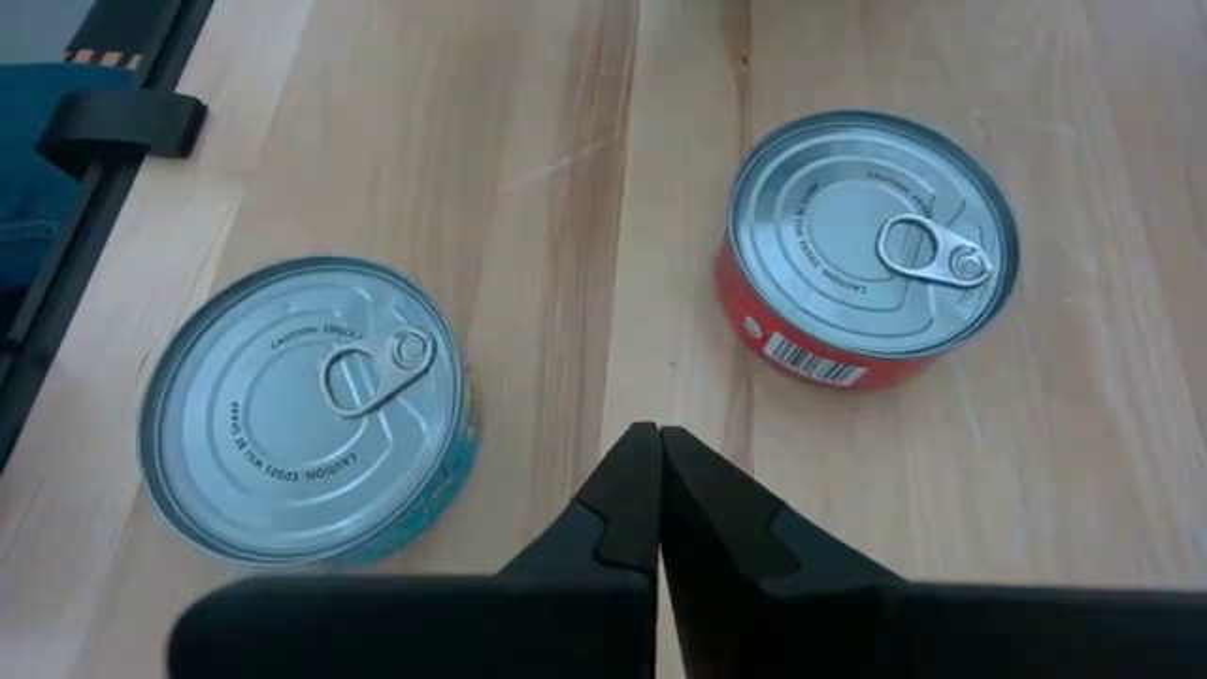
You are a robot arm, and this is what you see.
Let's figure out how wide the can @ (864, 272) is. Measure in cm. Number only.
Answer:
8.3
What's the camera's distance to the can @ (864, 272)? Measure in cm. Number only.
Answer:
17.8
